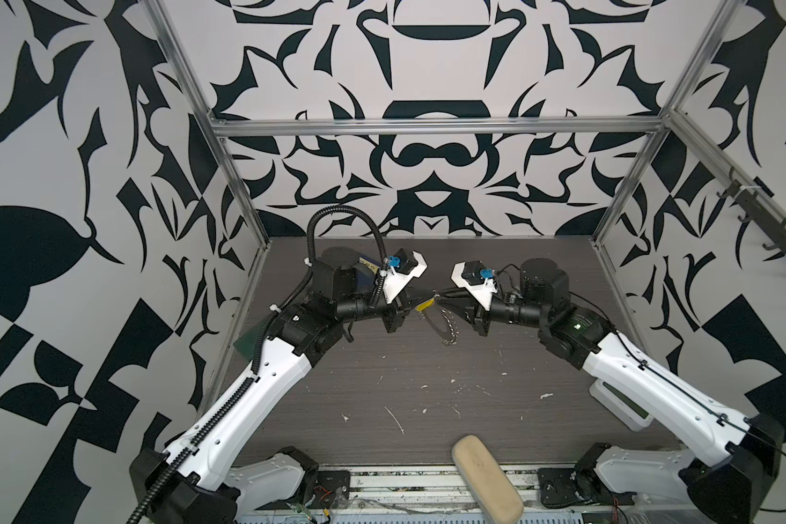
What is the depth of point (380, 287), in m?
0.54
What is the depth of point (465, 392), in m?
0.90
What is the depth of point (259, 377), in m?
0.46
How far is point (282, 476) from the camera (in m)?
0.60
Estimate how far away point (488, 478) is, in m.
0.74
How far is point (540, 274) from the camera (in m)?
0.53
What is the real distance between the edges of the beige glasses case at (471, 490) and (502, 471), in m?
0.08
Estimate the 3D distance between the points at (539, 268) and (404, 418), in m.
0.52
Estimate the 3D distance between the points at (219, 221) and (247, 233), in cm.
15.4
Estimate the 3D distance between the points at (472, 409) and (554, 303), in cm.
44.8
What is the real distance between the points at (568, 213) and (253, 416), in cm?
111.2
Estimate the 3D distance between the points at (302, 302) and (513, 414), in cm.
59.4
